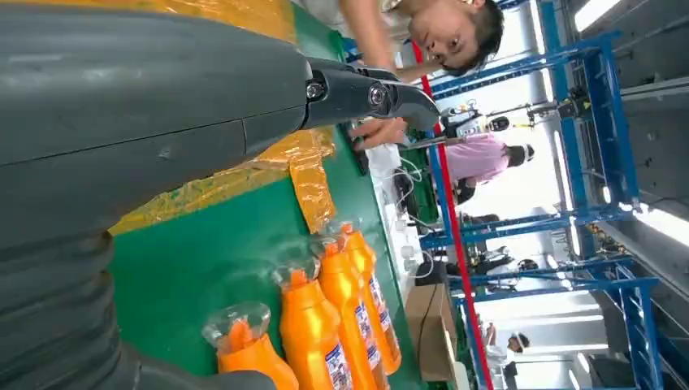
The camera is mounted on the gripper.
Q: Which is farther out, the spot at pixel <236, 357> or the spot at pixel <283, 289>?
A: spot at pixel <283, 289>
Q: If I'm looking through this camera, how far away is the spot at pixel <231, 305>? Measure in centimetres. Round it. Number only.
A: 36
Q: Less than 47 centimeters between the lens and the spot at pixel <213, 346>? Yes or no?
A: Yes.
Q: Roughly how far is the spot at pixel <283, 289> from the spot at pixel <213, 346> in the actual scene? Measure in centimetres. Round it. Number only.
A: 11
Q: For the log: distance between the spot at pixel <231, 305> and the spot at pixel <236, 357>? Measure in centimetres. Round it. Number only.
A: 6
